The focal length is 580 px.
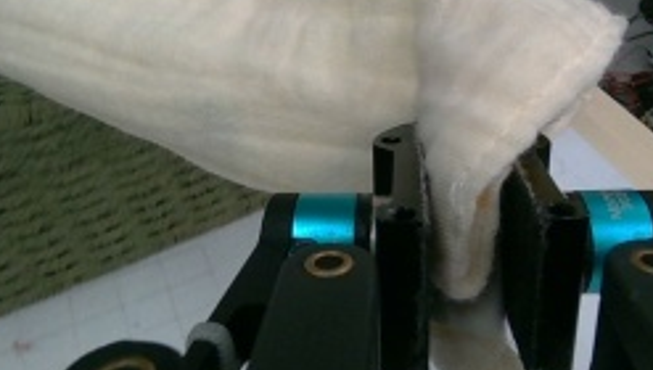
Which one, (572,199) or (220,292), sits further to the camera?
(220,292)

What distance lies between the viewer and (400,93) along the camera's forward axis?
0.383 ft

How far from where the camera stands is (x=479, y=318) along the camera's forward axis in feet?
0.30

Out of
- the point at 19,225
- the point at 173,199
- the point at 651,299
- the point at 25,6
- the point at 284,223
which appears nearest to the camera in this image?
the point at 651,299

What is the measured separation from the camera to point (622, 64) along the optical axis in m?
1.50

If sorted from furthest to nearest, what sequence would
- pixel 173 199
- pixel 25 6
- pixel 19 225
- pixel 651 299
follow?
pixel 173 199, pixel 19 225, pixel 25 6, pixel 651 299

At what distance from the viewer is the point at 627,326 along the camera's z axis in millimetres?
60

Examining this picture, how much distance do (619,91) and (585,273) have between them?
5.067ft

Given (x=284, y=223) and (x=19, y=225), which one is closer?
(x=284, y=223)

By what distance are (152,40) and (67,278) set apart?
8.00 inches

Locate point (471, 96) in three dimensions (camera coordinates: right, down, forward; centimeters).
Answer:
(2.4, -1.4, 9.1)

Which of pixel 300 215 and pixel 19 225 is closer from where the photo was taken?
pixel 300 215

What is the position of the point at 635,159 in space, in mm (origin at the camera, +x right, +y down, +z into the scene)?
(221, -17, 386)

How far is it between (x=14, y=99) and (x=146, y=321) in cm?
21.4

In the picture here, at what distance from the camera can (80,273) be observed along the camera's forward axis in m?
0.32

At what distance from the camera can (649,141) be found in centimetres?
40.8

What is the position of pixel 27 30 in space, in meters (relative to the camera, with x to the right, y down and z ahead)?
(-0.086, -0.045, 0.175)

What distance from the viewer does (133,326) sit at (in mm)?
313

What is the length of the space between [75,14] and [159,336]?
0.19 meters

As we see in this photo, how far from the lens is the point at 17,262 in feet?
0.98

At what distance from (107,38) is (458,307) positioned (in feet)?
0.41

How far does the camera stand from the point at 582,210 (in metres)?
0.07
